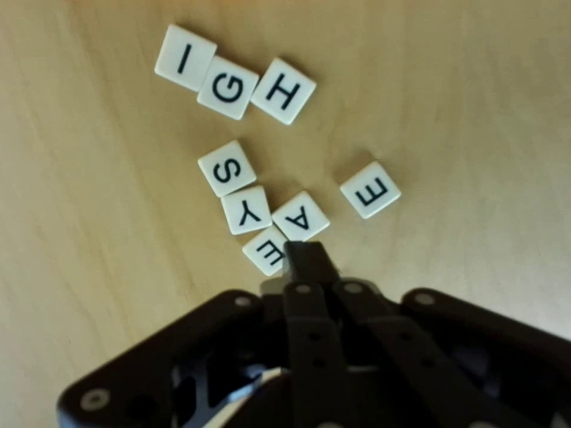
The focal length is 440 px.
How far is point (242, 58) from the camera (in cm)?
16.6
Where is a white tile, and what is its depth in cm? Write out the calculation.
Position in the image: (186, 54)
Endpoints: (173, 81), (194, 34)
Span in the image = √((194 - 173)² + (81 - 34)²) = 51 px
True span ≈ 1.9 cm
Distance from the camera = focal length · true span / span in the image = 440 · 1.9 / 51 = 16.4 cm
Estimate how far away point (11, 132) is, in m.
0.183
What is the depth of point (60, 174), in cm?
18.9
